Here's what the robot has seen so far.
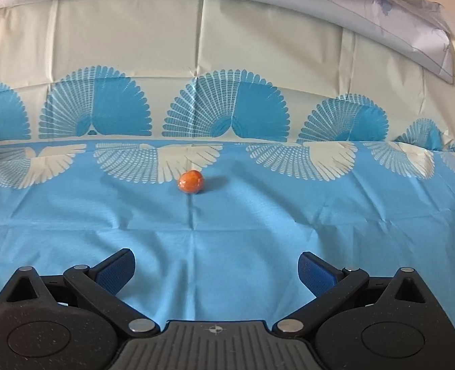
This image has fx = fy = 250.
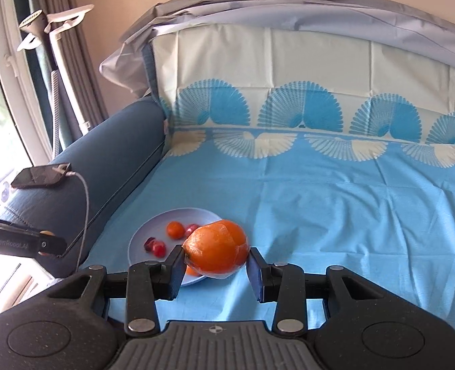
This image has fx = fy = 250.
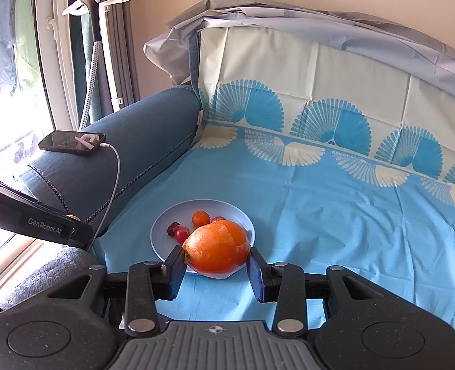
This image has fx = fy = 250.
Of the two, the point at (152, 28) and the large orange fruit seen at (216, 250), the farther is the point at (152, 28).
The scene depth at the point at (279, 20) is 67 centimeters.
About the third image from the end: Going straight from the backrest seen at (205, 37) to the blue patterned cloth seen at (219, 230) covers 37 centimeters.
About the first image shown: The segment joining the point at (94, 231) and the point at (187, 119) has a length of 30 centimeters.
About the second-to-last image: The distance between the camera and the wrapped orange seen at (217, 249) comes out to 12 centimeters.
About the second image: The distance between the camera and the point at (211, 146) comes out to 81 centimeters.
